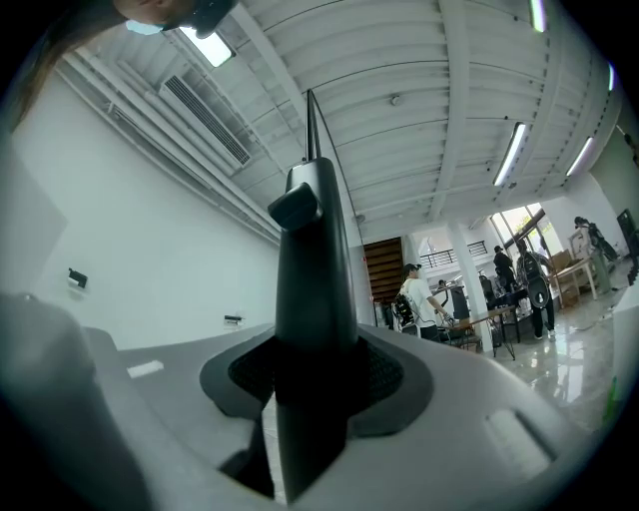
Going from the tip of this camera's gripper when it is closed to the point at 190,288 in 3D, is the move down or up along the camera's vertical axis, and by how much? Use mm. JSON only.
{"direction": "down", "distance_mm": 327}

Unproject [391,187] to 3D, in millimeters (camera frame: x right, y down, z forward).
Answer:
(1140, -1009, 2064)

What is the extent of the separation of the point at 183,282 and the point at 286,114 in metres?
1.99

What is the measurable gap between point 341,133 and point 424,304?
2.15 m

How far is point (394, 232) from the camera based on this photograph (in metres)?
2.79

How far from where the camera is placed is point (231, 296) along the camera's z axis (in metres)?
1.73

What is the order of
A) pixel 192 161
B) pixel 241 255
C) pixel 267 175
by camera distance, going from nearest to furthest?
1. pixel 192 161
2. pixel 267 175
3. pixel 241 255

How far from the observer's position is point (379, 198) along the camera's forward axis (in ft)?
7.46

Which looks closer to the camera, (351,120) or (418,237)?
(351,120)

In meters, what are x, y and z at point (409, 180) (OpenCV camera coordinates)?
(1.385, -1.091, 1.922)

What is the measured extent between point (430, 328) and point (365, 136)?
229.8 centimetres

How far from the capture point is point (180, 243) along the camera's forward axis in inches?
50.46

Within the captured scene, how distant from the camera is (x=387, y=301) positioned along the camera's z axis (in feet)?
12.06

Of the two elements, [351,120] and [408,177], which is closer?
[351,120]

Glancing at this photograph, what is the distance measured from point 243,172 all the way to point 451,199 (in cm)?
347.8

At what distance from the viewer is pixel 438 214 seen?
2356 mm

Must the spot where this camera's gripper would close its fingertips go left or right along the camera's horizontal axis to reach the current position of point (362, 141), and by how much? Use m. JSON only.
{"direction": "right", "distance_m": 0.522}

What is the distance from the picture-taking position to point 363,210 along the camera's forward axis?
2276mm

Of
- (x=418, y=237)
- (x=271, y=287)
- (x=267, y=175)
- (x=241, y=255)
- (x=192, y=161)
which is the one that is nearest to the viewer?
(x=192, y=161)

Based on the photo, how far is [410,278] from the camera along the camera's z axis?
1.78 m

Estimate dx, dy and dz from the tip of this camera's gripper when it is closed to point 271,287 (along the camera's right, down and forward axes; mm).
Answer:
(-783, 546, 2355)

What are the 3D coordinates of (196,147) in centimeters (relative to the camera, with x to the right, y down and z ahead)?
(-127.4, -111.1, 112.5)

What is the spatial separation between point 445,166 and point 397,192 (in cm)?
81.6

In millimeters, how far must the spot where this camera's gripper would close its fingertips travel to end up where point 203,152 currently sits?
1978

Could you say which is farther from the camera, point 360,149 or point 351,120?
point 360,149

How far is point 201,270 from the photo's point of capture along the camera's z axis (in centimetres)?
145.0

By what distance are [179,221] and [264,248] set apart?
1.42m
